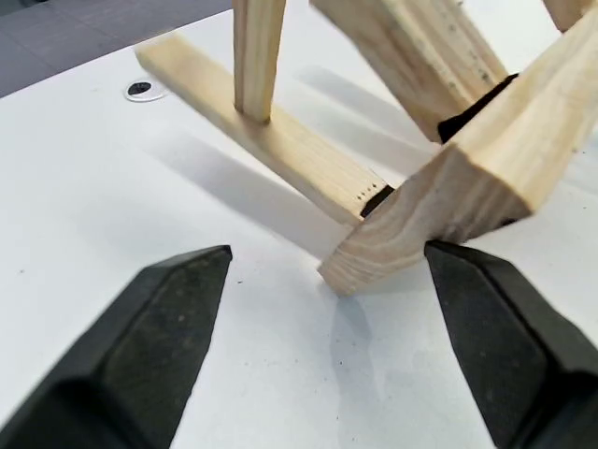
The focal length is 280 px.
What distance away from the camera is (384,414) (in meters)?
0.155

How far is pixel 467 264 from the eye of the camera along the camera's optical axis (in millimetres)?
72

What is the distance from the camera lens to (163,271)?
6.7 centimetres

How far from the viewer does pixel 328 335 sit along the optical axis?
179 millimetres

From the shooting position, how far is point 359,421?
6.03 inches

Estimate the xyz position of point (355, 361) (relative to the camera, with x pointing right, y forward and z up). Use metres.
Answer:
(0.027, 0.171, -0.074)

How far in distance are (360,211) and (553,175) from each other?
0.104 m

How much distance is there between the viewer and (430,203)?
86 millimetres

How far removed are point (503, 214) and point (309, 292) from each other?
0.136 meters

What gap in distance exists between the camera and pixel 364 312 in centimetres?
18.7

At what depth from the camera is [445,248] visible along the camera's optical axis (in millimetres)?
83

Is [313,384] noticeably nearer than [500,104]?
No

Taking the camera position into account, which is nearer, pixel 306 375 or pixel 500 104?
pixel 500 104

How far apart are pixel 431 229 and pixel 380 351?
109 millimetres

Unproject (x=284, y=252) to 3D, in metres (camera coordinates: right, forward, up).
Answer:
(-0.020, 0.215, -0.010)

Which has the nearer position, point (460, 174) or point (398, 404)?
point (460, 174)

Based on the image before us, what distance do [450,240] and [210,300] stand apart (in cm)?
7.6

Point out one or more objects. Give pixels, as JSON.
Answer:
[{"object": "crossbar", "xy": [257, 56]}, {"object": "legs", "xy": [270, 139]}]
